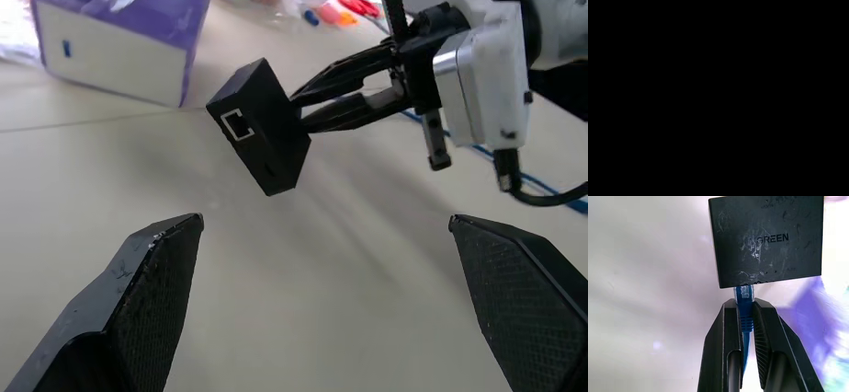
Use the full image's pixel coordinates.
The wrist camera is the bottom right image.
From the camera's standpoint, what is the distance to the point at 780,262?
0.070 metres

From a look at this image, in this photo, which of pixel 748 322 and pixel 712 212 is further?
pixel 748 322

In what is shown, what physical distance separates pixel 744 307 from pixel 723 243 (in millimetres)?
37

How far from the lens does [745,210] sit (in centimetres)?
6.5

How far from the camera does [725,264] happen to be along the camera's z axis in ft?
0.230

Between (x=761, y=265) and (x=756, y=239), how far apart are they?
11 mm

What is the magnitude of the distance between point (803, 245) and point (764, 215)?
0.021 meters

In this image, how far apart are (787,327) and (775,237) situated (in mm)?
39

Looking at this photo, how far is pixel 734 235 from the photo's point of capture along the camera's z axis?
6.7 centimetres

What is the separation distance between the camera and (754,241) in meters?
0.068

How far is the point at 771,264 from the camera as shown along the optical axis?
0.229 ft

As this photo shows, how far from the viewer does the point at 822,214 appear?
0.065 metres

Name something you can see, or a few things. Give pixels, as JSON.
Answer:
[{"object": "blue Ethernet cable", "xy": [745, 305]}]

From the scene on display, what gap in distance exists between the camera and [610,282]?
14.0 cm

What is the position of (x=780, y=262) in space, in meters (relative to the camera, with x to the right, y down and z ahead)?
(0.028, -0.014, 0.070)

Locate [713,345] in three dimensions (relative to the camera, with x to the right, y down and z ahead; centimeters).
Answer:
(-0.1, 2.0, 6.2)

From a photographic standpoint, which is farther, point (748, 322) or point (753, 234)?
point (748, 322)
